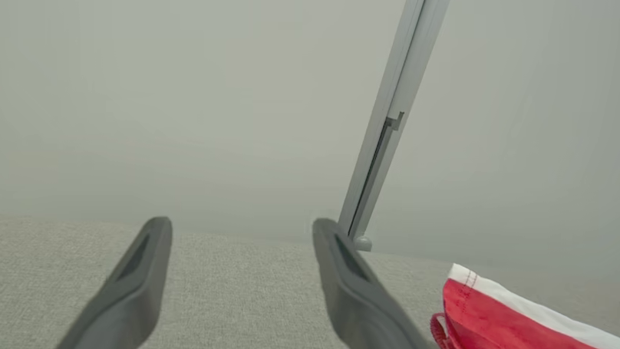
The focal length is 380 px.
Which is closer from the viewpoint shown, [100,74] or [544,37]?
[100,74]

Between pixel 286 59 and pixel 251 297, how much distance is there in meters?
0.448

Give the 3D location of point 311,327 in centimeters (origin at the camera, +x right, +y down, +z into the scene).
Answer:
(0.1, 12.9, 31.4)

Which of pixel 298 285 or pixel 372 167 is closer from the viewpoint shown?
pixel 298 285

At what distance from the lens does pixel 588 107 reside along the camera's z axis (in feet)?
2.599

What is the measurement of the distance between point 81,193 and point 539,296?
744 mm

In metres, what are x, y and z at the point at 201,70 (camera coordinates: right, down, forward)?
(-0.185, -0.179, 0.640)

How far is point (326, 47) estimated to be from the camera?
66.5cm

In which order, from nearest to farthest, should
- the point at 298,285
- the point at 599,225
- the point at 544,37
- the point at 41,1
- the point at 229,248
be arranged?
the point at 298,285
the point at 229,248
the point at 41,1
the point at 544,37
the point at 599,225

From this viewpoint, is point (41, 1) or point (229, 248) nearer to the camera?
point (229, 248)

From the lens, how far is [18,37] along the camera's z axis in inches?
22.29

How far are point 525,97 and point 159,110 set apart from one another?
667mm

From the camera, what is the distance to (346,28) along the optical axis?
26.06 inches

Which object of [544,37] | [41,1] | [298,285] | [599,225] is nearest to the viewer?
[298,285]

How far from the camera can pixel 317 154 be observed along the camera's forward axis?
0.729m

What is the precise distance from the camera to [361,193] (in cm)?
79.2

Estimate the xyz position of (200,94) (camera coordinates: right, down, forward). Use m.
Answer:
(-0.191, -0.140, 0.653)

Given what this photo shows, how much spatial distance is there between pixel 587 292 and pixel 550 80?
0.407 m

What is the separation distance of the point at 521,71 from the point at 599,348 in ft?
1.945

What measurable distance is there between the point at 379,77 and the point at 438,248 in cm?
40.0

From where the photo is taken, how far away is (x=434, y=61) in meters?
0.711

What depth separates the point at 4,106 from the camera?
1.956 feet

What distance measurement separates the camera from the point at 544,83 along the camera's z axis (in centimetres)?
76.0
